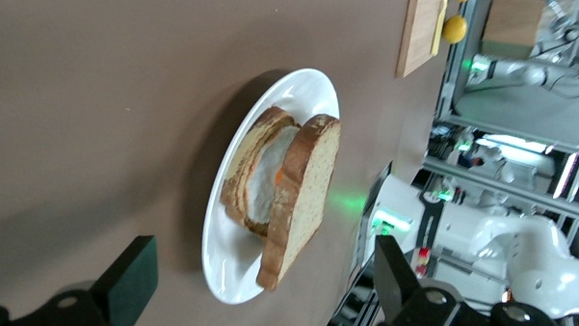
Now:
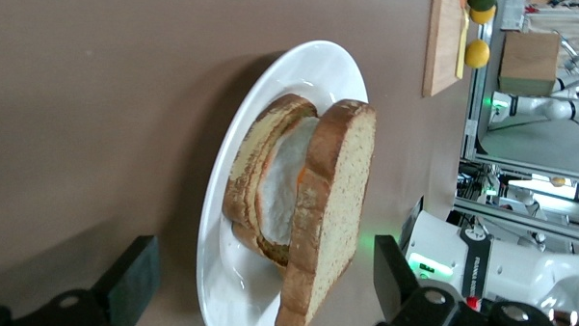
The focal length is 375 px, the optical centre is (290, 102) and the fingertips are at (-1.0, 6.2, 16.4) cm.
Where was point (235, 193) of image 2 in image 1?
[228, 189]
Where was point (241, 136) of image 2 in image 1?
[234, 151]
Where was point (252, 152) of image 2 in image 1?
[242, 159]
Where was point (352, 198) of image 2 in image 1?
[318, 189]
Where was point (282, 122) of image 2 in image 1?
[265, 135]
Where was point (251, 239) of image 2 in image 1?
[240, 220]
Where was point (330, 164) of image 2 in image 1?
[300, 174]
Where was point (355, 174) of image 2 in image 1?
[321, 172]
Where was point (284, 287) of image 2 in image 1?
[263, 256]
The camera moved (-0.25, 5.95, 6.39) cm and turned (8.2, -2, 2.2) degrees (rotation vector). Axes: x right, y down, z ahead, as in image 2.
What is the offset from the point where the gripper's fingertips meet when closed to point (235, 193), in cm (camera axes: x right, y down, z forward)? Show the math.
Same point in image 1: (228, 189)
Lens distortion: small
With the camera's turn undone = (228, 189) rotated by (-8.2, 2, -2.2) degrees = (243, 250)
Disparity in y = 250 - 193 = 57 px
Pixels from centre = 250 - 102 = 148 px
Depth = (focal length · move down - pixels from centre · move ahead) / disparity = (375 · 5.95 - 148 · 6.39) / 57 = (2231.25 - 945.72) / 57 = 1285.53 / 57 = 22.6 cm
Right of the camera = (x - centre x) · depth / focal length = (235 - 290) · 22.6 / 375 = -3.3 cm
Down from the camera = (y - centre y) · depth / focal length = (193 - 102) · 22.6 / 375 = 5.5 cm
Offset = (right, down, depth) - fingertips = (-3.3, 5.5, 22.6) - (-1.0, 6.2, 16.4) = (-2.3, -0.7, 6.2) cm
Would closing now pinch that exact spot? no
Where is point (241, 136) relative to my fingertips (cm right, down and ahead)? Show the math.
Same point in image 1: (234, 151)
Lens distortion: small
With the camera's turn undone = (234, 151) rotated by (-8.2, 2, -2.2) degrees = (249, 209)
Disparity in y = 209 - 136 = 73 px
Pixels from centre = 209 - 102 = 107 px
Depth = (focal length · move down - pixels from centre · move ahead) / disparity = (375 · 5.95 - 107 · 6.39) / 73 = (2231.25 - 683.73) / 73 = 1547.52 / 73 = 21.2 cm
Right of the camera = (x - centre x) · depth / focal length = (241 - 290) · 21.2 / 375 = -2.8 cm
Down from the camera = (y - centre y) · depth / focal length = (136 - 102) · 21.2 / 375 = 1.9 cm
Offset = (right, down, depth) - fingertips = (-2.8, 1.9, 21.2) - (-1.0, 6.2, 16.4) = (-1.8, -4.3, 4.8) cm
Would closing now pinch that exact spot? no
